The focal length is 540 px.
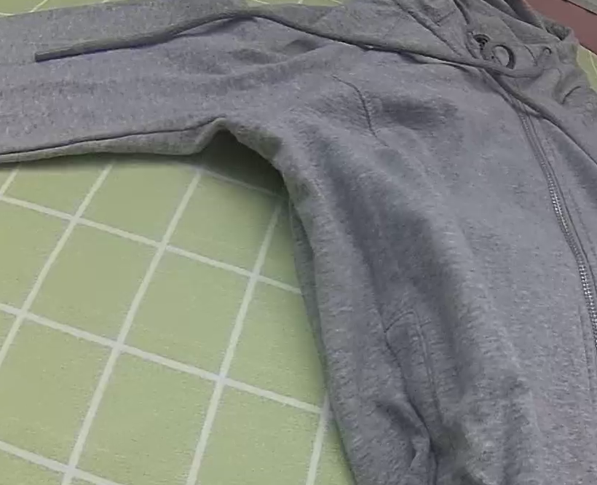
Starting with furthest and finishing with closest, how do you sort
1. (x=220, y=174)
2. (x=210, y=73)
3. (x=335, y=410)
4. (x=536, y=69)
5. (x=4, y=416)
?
(x=536, y=69), (x=210, y=73), (x=220, y=174), (x=335, y=410), (x=4, y=416)

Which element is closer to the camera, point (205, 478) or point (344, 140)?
point (205, 478)

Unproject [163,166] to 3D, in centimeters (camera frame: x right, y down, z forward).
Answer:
(-6.0, -3.6, 24.0)

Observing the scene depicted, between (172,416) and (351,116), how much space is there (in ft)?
0.584

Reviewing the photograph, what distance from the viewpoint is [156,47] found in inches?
11.54

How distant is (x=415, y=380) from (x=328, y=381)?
0.105ft

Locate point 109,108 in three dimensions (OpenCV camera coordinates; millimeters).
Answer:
(-91, -70, 253)

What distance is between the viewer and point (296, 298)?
0.214m

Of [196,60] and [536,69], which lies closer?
[196,60]

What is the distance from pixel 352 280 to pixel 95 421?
0.109 meters

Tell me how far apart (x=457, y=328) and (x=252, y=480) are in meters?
0.095

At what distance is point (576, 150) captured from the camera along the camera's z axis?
333 millimetres

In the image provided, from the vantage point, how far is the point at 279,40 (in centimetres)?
29.9

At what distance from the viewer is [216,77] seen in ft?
0.896

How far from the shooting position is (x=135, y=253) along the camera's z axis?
206 millimetres

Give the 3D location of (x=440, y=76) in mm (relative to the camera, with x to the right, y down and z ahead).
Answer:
(86, -108, 325)

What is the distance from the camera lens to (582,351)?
0.750ft

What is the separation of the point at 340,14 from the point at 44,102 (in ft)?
0.640

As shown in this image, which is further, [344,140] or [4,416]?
[344,140]

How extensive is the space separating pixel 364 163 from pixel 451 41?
0.564 feet

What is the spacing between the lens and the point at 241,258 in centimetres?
21.9

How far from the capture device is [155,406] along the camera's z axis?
0.558 ft

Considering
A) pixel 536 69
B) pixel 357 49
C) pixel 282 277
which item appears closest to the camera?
pixel 282 277
